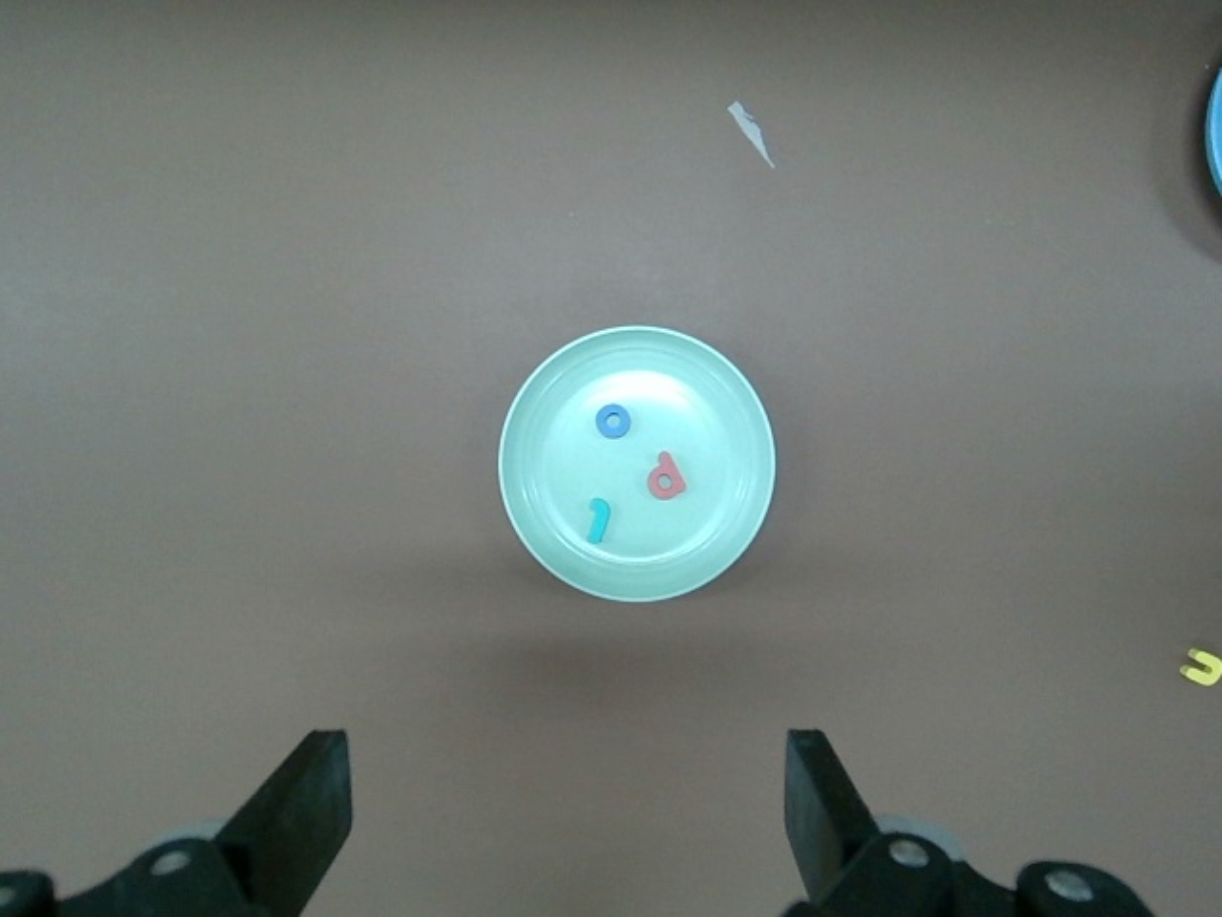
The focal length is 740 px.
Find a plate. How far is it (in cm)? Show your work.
Location: (638, 453)
Endpoints: (499, 464), (774, 464)
Size in pixels = 774 - 499 = 275 px
True size: about 19.6 cm
Distance from the camera = focal length * true size / size in pixels = 740 * 19.6 / 275 = 52.7 cm
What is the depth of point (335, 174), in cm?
53.8
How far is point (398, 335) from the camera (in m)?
0.547
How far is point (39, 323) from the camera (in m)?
0.550
